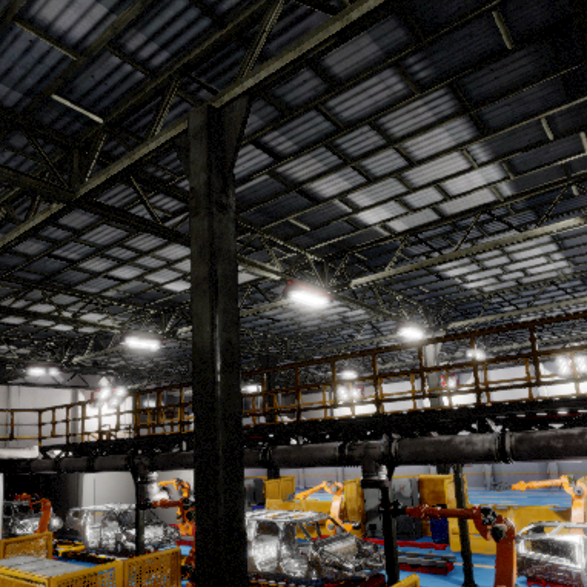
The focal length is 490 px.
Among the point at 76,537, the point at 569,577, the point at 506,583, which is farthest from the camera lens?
the point at 76,537

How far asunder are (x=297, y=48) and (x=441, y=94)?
11.2 feet

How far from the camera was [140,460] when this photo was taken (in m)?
12.9

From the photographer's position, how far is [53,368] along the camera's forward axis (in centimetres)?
2278

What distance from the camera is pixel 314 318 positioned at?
21.8 m

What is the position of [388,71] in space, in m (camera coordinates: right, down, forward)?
(1.45, -3.27, 7.93)

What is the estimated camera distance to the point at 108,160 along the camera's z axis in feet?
31.6

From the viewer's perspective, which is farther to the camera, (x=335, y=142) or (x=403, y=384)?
(x=403, y=384)

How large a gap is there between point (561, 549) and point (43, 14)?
41.0ft

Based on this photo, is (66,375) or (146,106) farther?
(66,375)

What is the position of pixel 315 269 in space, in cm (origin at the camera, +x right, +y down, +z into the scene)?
(67, -58, 1438)

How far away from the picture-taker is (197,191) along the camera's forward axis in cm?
642

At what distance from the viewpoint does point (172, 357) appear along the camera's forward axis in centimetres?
2857

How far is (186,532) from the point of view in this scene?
733 inches

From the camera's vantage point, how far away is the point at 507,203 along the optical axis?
11.8 m

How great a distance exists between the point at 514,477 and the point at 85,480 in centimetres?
2567

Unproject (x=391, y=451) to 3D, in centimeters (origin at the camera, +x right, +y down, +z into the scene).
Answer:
(177, 288, 852)

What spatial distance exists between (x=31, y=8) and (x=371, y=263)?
10.9 m

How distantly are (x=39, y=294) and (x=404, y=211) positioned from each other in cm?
1237

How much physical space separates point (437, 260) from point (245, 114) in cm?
760

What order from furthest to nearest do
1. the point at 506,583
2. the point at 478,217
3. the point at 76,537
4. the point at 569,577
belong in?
the point at 76,537 > the point at 478,217 > the point at 569,577 > the point at 506,583

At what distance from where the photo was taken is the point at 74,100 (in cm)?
826

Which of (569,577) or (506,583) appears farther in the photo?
(569,577)
